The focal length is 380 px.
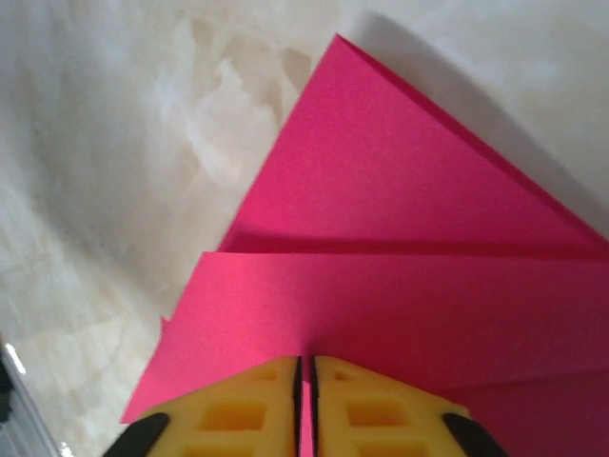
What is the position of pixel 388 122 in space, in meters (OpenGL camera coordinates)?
(0.017, 0.022, -0.076)

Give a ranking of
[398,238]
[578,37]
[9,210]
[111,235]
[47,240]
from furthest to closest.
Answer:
[9,210] → [47,240] → [111,235] → [398,238] → [578,37]

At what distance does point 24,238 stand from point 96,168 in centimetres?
10.6

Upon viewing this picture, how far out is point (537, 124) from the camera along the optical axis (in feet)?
0.210

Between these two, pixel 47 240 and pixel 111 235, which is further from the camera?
pixel 47 240

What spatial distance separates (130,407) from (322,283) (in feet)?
0.387

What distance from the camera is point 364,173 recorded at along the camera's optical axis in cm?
8.1

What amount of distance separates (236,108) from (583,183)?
0.270 ft

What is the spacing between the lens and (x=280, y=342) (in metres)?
0.101

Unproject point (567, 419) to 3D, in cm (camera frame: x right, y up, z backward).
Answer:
(4.8, -3.4, -6.7)

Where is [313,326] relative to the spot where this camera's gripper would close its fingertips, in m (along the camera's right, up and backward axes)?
(0.002, 0.012, 0.001)

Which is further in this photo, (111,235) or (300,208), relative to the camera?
(111,235)

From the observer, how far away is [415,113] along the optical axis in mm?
73

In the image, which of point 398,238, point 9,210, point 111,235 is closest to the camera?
point 398,238

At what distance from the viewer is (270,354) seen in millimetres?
105

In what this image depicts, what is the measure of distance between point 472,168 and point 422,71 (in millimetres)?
21

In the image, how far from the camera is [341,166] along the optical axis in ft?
0.273

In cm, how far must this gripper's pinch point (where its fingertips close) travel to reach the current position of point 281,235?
3.5

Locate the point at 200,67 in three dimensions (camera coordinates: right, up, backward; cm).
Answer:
(-3.1, 4.9, -10.9)

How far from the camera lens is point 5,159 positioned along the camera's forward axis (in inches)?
8.42

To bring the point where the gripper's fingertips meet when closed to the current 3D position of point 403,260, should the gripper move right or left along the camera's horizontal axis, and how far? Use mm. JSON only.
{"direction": "right", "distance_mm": 19}

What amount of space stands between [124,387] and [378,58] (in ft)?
0.578

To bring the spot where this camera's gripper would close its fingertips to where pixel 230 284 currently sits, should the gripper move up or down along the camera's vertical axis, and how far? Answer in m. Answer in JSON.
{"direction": "up", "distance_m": 0.021}

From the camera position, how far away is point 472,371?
0.073 m

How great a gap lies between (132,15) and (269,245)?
0.305 feet

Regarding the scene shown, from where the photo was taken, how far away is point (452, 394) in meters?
0.076
